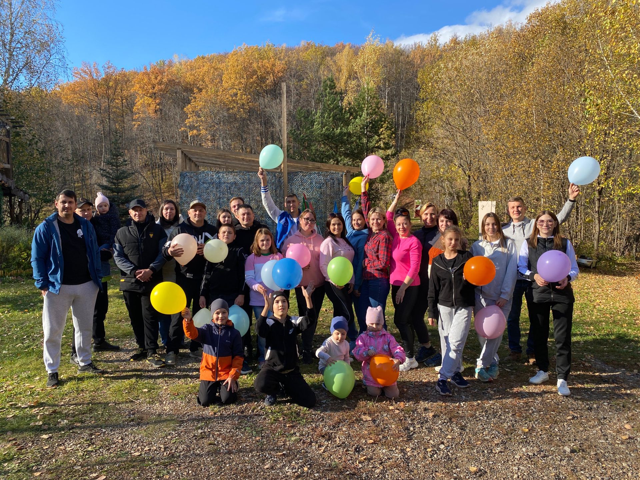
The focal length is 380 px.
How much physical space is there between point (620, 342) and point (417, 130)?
29.8 m

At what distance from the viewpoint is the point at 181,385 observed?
4035mm

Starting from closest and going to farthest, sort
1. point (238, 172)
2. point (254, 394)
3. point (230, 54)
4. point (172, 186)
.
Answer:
1. point (254, 394)
2. point (238, 172)
3. point (172, 186)
4. point (230, 54)

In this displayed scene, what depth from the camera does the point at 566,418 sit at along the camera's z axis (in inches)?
134

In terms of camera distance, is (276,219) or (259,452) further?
(276,219)

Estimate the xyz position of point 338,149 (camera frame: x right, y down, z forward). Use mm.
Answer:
(951, -4670, 19609)

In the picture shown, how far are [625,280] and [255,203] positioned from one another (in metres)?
9.89

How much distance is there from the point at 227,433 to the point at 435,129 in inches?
816

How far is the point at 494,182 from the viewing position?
49.6 feet

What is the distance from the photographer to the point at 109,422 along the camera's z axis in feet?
10.9

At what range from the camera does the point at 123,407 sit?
3586mm

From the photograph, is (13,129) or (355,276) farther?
(13,129)

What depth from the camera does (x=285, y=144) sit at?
7.33 metres

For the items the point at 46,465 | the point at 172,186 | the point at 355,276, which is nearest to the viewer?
the point at 46,465

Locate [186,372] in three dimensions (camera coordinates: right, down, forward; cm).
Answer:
(-153, 151, 436)

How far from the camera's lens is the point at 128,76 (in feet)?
133

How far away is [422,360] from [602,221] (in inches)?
449

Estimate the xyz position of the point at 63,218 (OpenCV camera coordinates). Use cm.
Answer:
(-270, -23, 401)

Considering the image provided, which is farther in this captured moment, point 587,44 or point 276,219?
point 587,44

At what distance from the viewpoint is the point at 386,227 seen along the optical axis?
15.0ft

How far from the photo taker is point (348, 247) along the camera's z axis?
4543 millimetres

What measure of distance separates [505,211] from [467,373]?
12.6 meters

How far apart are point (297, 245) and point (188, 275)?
52.5 inches
